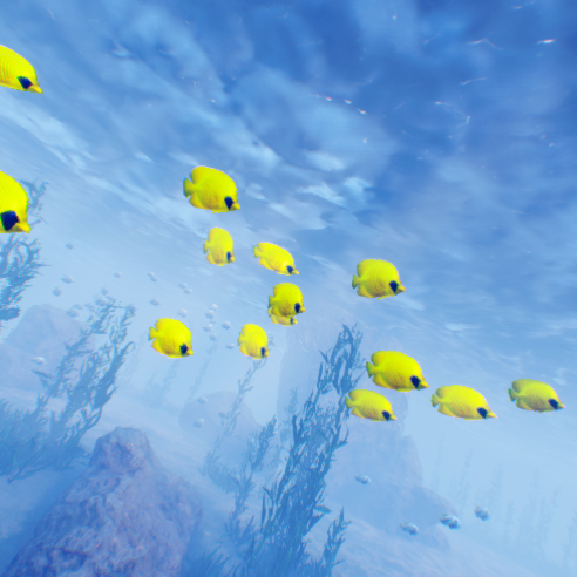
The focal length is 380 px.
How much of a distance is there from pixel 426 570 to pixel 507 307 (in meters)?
13.0

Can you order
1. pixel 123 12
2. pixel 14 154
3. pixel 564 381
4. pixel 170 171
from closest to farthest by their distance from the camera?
pixel 123 12 → pixel 170 171 → pixel 564 381 → pixel 14 154

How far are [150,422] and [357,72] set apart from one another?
81.8ft

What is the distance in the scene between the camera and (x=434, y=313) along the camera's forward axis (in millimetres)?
22471

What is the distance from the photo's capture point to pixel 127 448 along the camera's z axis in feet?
39.9

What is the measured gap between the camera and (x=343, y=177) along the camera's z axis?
14028mm

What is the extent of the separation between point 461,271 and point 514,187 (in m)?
6.23

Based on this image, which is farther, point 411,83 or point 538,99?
point 411,83

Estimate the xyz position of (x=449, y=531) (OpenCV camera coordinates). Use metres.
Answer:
(14.12, 21.20, 31.82)

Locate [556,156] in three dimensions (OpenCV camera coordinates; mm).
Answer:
(7044, -3464, 9467)

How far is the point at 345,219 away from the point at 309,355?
1475cm

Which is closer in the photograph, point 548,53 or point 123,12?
point 548,53

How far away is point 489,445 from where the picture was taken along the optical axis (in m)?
73.1

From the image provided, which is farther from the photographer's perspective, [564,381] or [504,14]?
[564,381]

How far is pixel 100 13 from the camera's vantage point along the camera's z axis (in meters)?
11.7

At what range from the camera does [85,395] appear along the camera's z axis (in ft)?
46.9

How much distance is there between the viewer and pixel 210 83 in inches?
490

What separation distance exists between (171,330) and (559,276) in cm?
1547

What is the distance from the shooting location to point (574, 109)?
822 cm

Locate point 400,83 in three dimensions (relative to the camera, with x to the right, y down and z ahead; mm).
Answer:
(2896, -5256, 9511)

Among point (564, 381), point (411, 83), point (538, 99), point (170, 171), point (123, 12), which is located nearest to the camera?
point (538, 99)

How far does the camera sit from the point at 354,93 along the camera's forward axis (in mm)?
10370

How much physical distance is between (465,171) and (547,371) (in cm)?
1923
